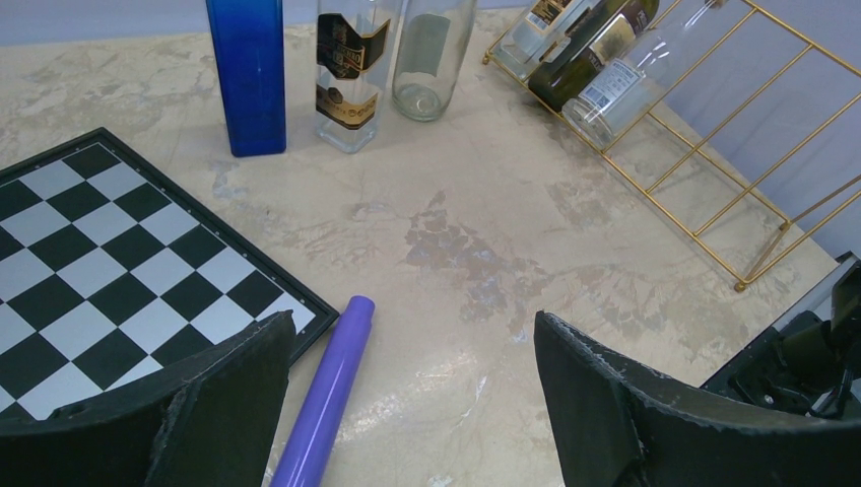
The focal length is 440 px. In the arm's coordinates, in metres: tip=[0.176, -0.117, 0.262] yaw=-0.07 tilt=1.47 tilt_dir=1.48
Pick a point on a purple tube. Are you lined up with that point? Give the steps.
Purple tube: pixel (345, 350)
Going straight down, the gripper lands at: (350, 457)
Gap right in the picture ≈ -0.015 m
Gap up in the picture ≈ 0.077 m
Picture right, in the arm's axes = (cos(yaw), sin(yaw)) = (cos(-0.07), sin(-0.07)) = (0.998, -0.070)
Picture up, in the arm's axes = (-sin(yaw), cos(yaw)) = (0.070, 0.998)
Move = gap right × picture right + gap up × picture up = -0.015 × (0.998, -0.070) + 0.077 × (0.070, 0.998) = (-0.010, 0.078) m
Target = tip + move = (0.176, -0.117) + (-0.010, 0.078) = (0.166, -0.039) m
Distance to move = √((-0.010)² + 0.078²) = 0.079 m
Lined up (within 0.02 m)? 0.079 ≥ 0.02, so no
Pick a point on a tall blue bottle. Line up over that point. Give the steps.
Tall blue bottle: pixel (246, 24)
Going straight down, the gripper lands at: (350, 457)
Gap right in the picture ≈ -0.139 m
Gap up in the picture ≈ 0.306 m
Picture right, in the arm's axes = (cos(yaw), sin(yaw)) = (cos(-0.07), sin(-0.07)) = (0.998, -0.070)
Picture up, in the arm's axes = (-sin(yaw), cos(yaw)) = (0.070, 0.998)
Move = gap right × picture right + gap up × picture up = -0.139 × (0.998, -0.070) + 0.306 × (0.070, 0.998) = (-0.117, 0.315) m
Target = tip + move = (0.176, -0.117) + (-0.117, 0.315) = (0.059, 0.198) m
Distance to move = √((-0.117)² + 0.315²) = 0.336 m
Already lined up (within 0.02 m)? 0.336 ≥ 0.02, so no
